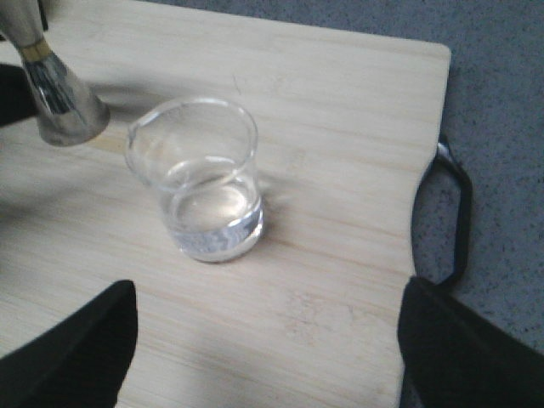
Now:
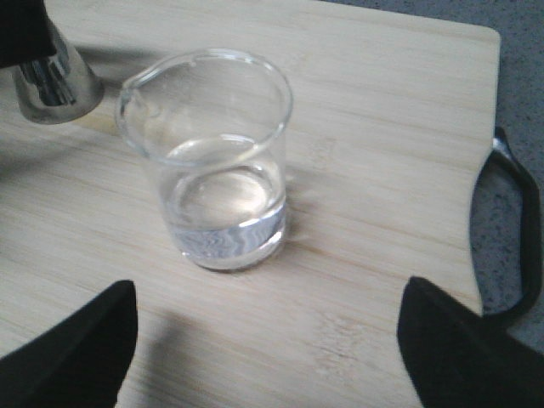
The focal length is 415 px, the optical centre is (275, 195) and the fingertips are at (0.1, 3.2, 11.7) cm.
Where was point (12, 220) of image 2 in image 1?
[43, 228]
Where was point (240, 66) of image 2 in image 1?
[218, 108]
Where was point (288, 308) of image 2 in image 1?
[265, 289]
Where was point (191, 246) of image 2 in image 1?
[187, 245]
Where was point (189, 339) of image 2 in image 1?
[188, 315]
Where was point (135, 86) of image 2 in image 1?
[138, 129]
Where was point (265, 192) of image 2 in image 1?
[245, 198]
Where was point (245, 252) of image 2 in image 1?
[229, 247]
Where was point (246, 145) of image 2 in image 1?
[227, 165]
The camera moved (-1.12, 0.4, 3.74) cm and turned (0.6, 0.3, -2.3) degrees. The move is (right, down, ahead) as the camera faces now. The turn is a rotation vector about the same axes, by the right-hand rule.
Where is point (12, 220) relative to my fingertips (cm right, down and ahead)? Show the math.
In image 1: (43, 228)
Lens distortion: small
Without the rotation = (43, 228) rotated by (-0.6, -0.3, 2.3) degrees = (39, 223)
Disparity in x = 39 - 12 = 27 px
Pixels from centre = 39 - 275 = -236 px
Depth = (focal length * move right - pixels from centre * move ahead) / disparity = (415 * (-1.12) - (-236) * 3.74) / 27 = (-464.8 - (-882.64)) / 27 = 417.84 / 27 = 15.5 cm
Right of the camera = (x - centre x) * depth / focal length = (12 - 275) * 15.5 / 415 = -9.8 cm
Down from the camera = (y - centre y) * depth / focal length = (220 - 195) * 15.5 / 415 = 0.9 cm
From the fingertips = (right, down, depth) - fingertips = (-9.8, 0.9, 15.5) - (0.1, 3.2, 11.7) = (-9.9, -2.3, 3.8) cm
Between the fingers? no
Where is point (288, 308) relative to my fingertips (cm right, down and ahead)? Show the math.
In image 1: (265, 289)
Lens distortion: small
Without the rotation = (265, 289) rotated by (-0.6, -0.3, 2.3) degrees = (259, 293)
Disparity in x = 259 - 288 = -29 px
Pixels from centre = 259 - 275 = -16 px
Depth = (focal length * move right - pixels from centre * move ahead) / disparity = (415 * (-1.12) - (-16) * 3.74) / (-29) = (-464.8 - (-59.84)) / (-29) = -404.96 / (-29) = 14.0 cm
Right of the camera = (x - centre x) * depth / focal length = (288 - 275) * 14.0 / 415 = 0.4 cm
Down from the camera = (y - centre y) * depth / focal length = (308 - 195) * 14.0 / 415 = 3.8 cm
From the fingertips = (right, down, depth) - fingertips = (0.4, 3.8, 14.0) - (0.1, 3.2, 11.7) = (0.3, 0.6, 2.3) cm
Between the fingers? no
